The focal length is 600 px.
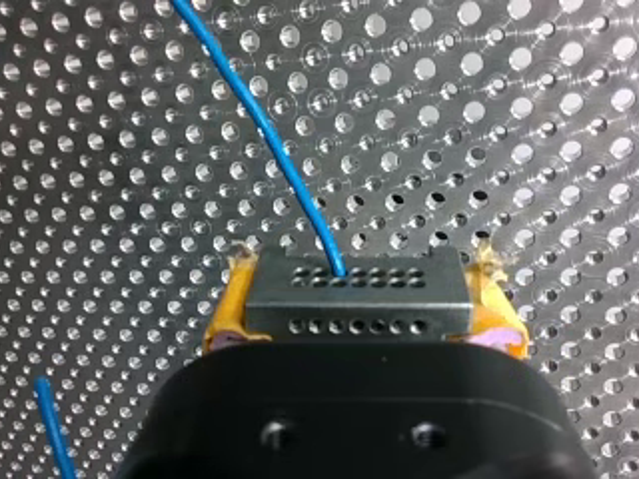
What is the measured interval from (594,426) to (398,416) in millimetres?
273

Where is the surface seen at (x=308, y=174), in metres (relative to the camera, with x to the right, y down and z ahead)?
(-0.005, -0.032, 0.297)

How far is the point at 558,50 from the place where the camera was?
240 millimetres

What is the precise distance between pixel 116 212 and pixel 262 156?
0.102 metres

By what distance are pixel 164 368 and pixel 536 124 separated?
0.873 ft

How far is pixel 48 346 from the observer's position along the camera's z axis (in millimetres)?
409

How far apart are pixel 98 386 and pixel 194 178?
178 millimetres

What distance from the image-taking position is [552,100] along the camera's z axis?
0.248 meters

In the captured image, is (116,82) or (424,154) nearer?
(424,154)

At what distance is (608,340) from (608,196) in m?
0.074

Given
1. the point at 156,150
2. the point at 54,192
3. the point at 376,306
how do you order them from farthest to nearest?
the point at 54,192 > the point at 156,150 > the point at 376,306

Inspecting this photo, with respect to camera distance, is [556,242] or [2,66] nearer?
[556,242]

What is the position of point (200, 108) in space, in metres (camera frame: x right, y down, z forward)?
(-0.059, -0.065, 0.302)

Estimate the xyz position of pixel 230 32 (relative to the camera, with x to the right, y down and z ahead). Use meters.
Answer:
(-0.041, -0.096, 0.282)

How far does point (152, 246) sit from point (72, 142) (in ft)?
0.232

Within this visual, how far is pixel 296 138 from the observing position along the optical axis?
0.957 feet

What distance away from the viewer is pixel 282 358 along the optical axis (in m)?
0.086

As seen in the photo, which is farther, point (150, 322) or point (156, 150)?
point (150, 322)

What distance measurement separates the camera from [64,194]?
354 mm

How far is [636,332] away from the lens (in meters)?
0.276

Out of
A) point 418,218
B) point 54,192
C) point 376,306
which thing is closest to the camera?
point 376,306

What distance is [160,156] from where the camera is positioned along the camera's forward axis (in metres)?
0.320

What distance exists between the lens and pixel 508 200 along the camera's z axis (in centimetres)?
27.1
